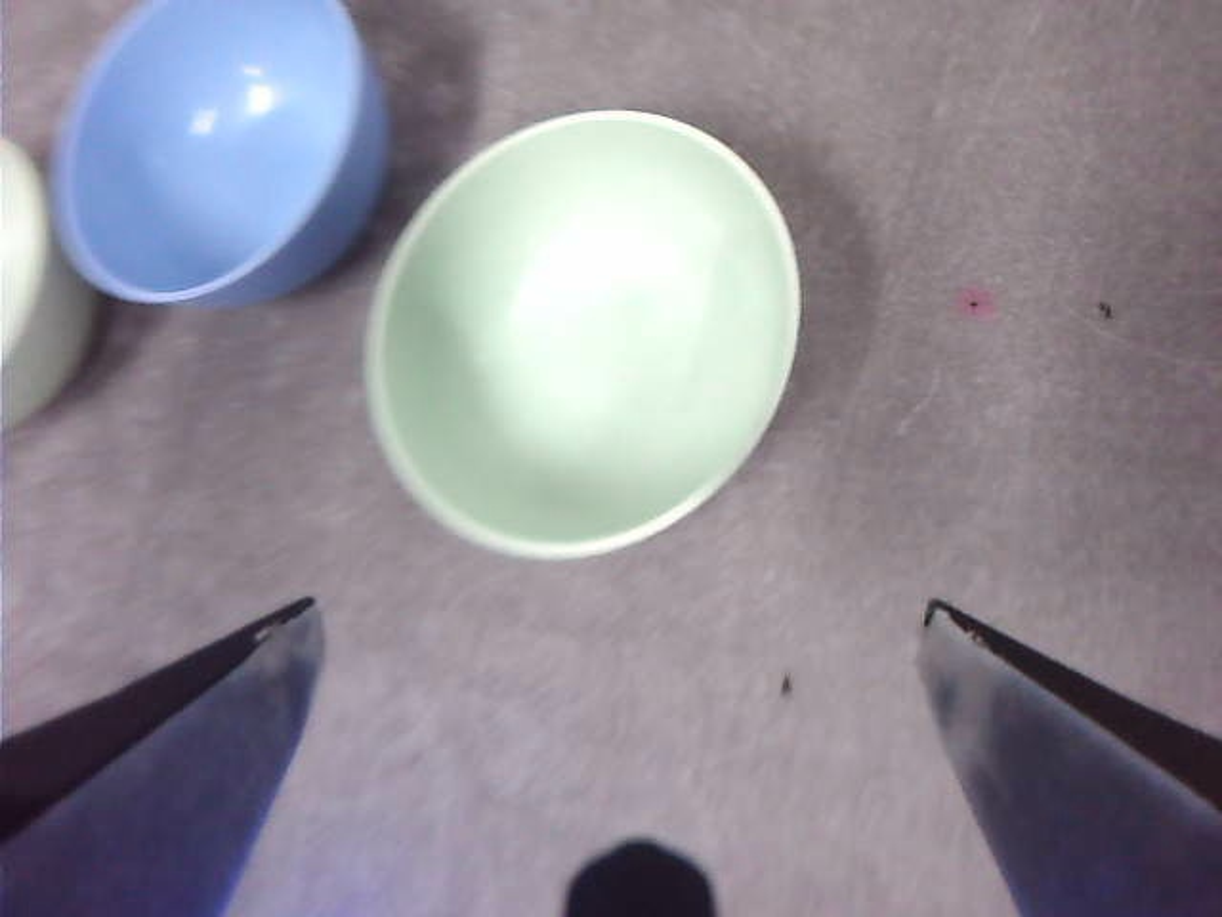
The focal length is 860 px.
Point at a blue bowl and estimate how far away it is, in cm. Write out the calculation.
Position in the image: (222, 148)
Endpoints: (56, 152), (386, 152)
Apparent size = 386 - 56 = 330 px
Actual size: about 13.3 cm
Depth = focal length * actual size / apparent size = 860 * 13.3 / 330 = 34.7 cm
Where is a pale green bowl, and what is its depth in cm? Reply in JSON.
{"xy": [583, 325], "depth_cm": 30.6}
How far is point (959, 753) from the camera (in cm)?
10.2
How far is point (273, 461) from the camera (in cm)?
34.3
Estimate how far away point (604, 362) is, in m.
0.30
